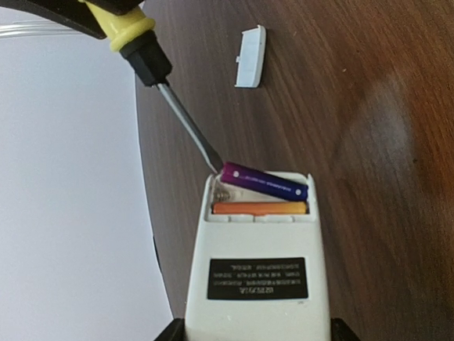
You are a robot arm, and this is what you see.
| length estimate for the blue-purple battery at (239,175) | 4.2 centimetres |
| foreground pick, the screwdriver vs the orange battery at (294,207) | The screwdriver |
